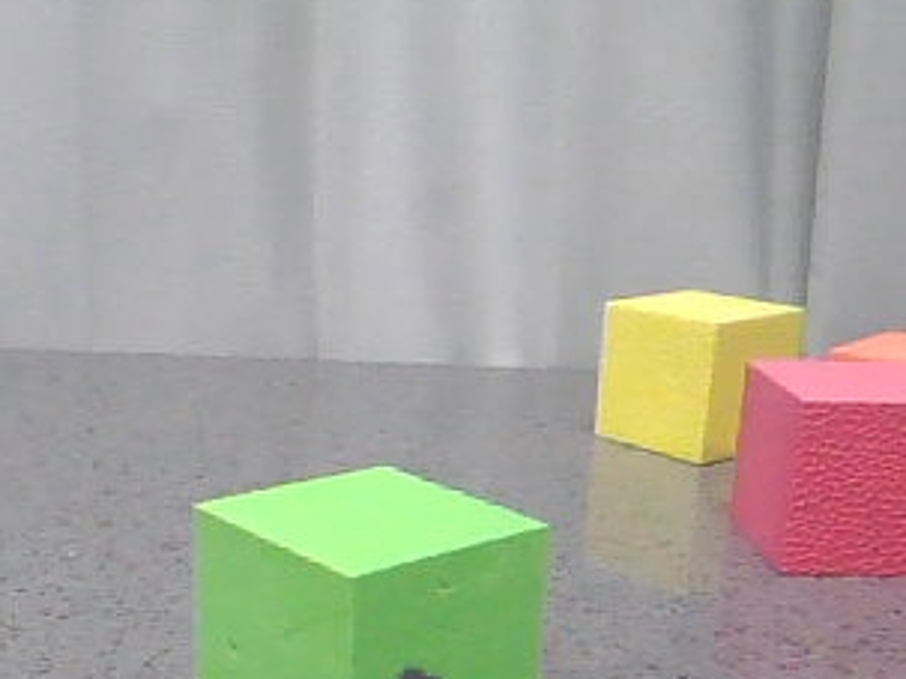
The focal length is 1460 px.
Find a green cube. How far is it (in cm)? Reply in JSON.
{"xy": [336, 581], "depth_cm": 30.4}
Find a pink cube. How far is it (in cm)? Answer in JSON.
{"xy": [862, 453], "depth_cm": 47.4}
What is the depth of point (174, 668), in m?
0.40
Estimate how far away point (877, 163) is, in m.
0.74
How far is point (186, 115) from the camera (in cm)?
74.1
